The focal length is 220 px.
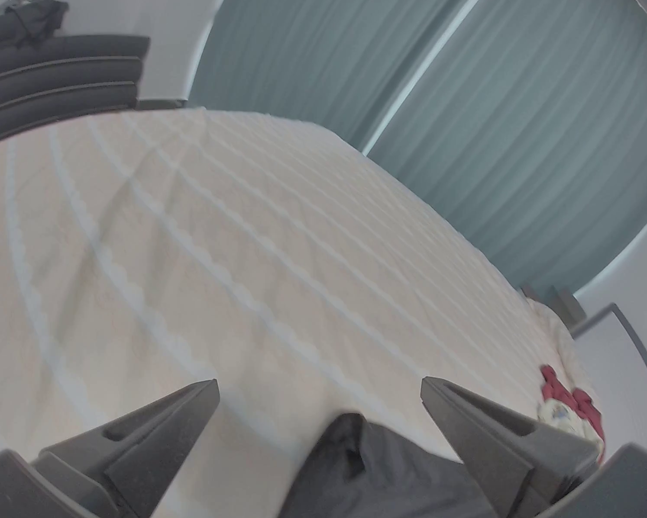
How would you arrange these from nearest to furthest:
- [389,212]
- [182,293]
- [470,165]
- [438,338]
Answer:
[182,293] → [438,338] → [389,212] → [470,165]

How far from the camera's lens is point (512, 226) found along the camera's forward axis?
1.122 meters

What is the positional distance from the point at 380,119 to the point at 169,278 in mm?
1362

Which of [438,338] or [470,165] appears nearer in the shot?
[438,338]

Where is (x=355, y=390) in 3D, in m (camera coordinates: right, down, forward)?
(0.030, 0.121, 0.186)

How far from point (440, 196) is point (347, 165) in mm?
807

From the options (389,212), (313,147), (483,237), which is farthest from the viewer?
(483,237)

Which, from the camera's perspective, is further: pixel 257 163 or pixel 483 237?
pixel 483 237

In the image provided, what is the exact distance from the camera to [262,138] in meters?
0.526

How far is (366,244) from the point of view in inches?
15.32

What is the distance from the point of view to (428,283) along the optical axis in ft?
1.364

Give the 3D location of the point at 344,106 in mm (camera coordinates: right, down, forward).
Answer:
(131, -913, 1204)

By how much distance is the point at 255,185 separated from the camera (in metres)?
0.348

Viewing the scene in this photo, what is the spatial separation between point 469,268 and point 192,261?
76.4 cm

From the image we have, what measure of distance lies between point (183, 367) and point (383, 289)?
0.882ft

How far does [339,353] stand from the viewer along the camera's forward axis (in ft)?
0.680

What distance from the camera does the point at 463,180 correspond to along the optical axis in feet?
3.752

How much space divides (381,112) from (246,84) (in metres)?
1.005

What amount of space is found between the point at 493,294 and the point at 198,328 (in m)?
0.843

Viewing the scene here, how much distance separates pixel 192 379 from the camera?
0.423 ft

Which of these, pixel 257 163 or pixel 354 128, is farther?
pixel 354 128

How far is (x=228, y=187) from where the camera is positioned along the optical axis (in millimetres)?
306

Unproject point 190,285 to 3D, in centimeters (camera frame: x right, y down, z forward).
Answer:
(-11.7, 2.2, 17.9)
